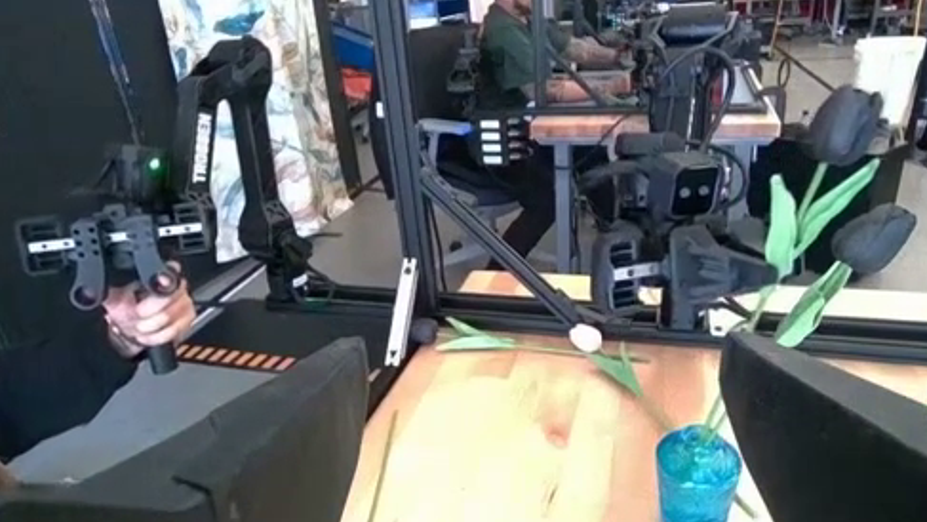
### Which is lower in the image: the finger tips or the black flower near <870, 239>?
the finger tips

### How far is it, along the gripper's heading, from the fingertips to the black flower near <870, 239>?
259 millimetres

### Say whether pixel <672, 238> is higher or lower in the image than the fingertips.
higher

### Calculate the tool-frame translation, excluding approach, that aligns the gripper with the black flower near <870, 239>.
230 millimetres to the right, 64 millimetres down

